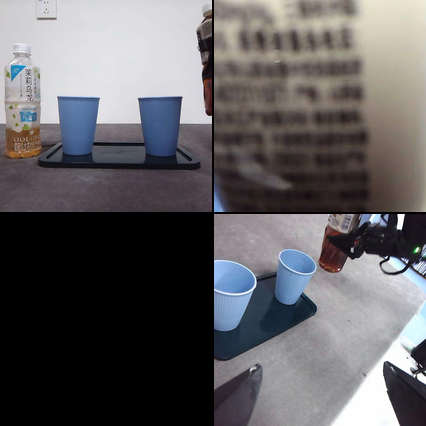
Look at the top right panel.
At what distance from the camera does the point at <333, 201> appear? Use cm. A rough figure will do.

It's 5 cm away.

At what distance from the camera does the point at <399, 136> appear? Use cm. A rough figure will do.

It's 5 cm away.

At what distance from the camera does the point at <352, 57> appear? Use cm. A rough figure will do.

It's 4 cm away.

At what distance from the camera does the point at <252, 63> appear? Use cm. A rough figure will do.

It's 5 cm away.

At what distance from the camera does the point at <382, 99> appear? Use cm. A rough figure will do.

It's 5 cm away.

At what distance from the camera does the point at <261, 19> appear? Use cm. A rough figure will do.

It's 4 cm away.

